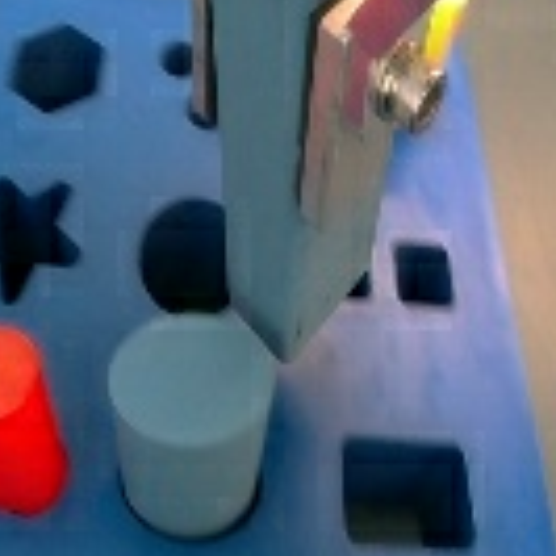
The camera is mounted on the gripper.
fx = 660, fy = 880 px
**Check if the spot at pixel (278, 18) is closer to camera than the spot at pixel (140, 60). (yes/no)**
Yes

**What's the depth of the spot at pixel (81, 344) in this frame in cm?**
22.6

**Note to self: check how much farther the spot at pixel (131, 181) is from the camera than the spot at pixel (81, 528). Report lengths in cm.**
6.0

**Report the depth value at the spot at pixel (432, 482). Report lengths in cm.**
24.5

